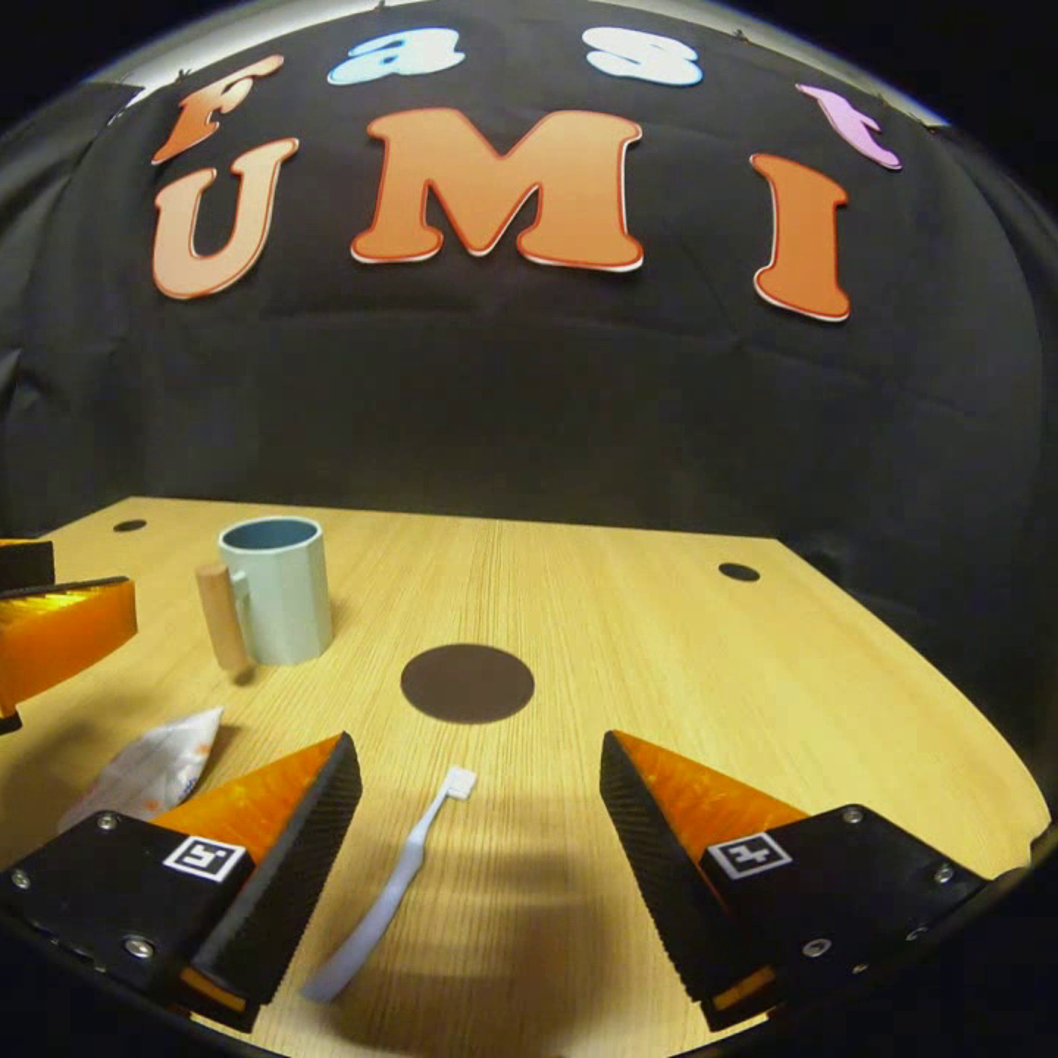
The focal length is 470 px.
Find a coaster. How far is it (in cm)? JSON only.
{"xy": [468, 685], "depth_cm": 28.5}
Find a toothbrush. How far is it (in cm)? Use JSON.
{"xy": [393, 892], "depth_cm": 13.9}
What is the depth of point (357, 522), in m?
0.579
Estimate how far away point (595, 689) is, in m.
0.283
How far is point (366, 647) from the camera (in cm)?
32.2
